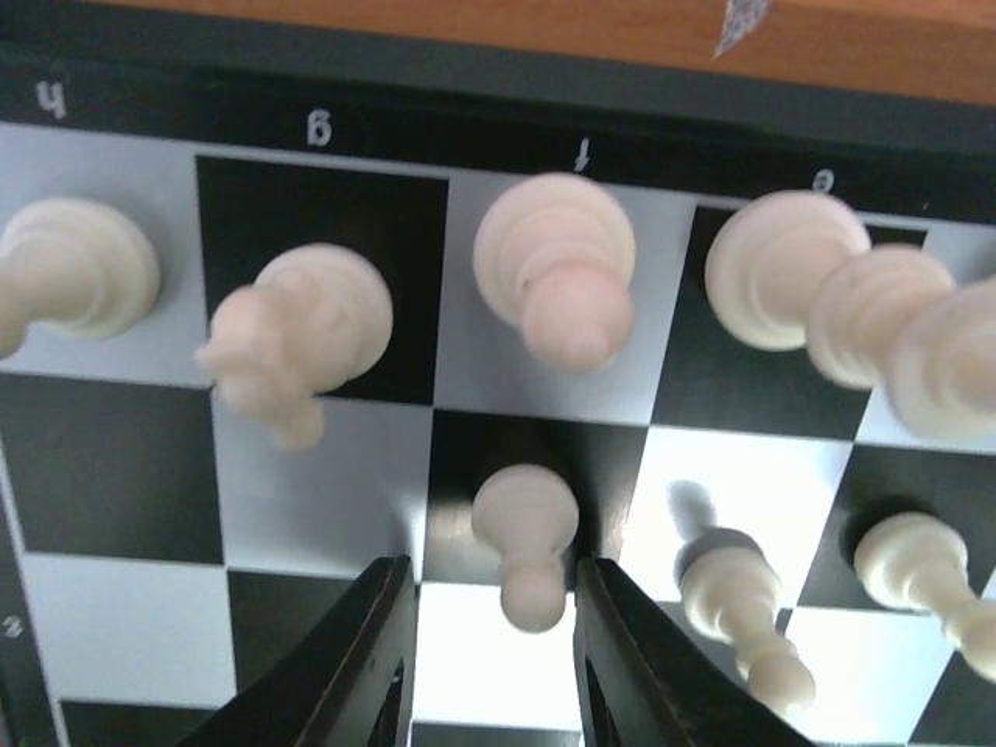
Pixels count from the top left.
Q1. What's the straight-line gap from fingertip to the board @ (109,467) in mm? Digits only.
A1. 62

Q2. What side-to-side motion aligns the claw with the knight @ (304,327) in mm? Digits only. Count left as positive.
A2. 20

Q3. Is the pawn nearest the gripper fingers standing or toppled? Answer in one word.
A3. Standing

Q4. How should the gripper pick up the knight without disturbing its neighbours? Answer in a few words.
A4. Grip gently, lift straight up

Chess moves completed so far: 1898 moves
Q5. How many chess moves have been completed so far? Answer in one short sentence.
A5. So far, 1898 moves have been completed.

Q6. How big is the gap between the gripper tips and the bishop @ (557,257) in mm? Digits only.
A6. 61

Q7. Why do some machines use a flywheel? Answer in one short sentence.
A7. A flywheel stores rotational energy and helps keep the machine's speed steady.

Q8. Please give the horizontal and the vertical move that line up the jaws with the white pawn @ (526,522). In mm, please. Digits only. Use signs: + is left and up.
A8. [-4, 18]

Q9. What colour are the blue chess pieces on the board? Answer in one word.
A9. Cream

